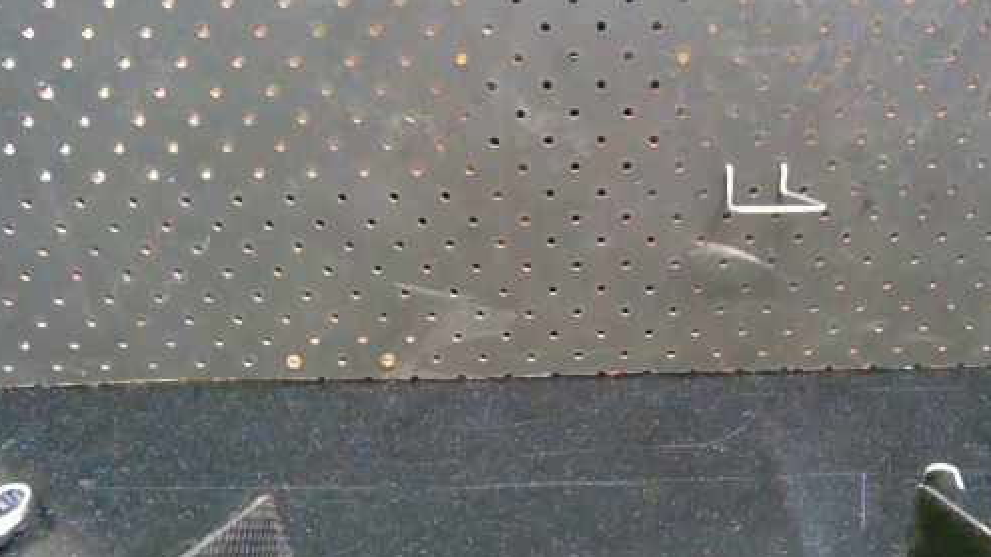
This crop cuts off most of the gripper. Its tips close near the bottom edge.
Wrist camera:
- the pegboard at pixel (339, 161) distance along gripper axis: 238 mm
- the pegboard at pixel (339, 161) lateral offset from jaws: left: 136 mm
